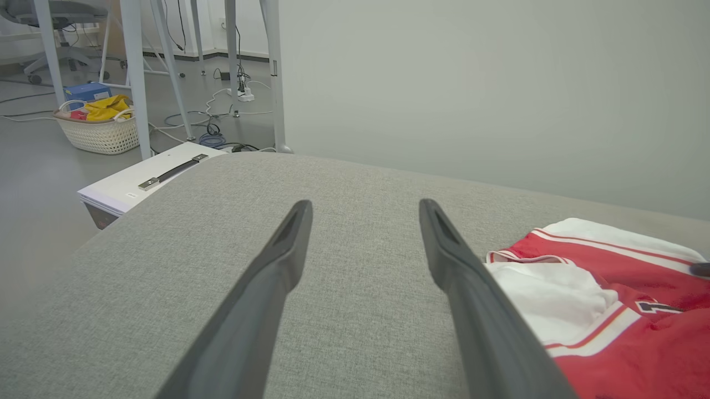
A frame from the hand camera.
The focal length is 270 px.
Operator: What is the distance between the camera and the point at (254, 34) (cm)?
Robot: Estimated at 279.1 centimetres.
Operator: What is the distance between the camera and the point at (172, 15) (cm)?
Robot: Estimated at 209.7 centimetres.
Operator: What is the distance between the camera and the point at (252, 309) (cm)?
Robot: Estimated at 6.3 centimetres.
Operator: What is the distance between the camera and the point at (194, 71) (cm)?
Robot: Estimated at 228.5 centimetres.
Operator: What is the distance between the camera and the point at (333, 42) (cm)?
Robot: Estimated at 57.4 centimetres.
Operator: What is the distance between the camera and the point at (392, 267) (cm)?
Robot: Estimated at 25.8 centimetres.
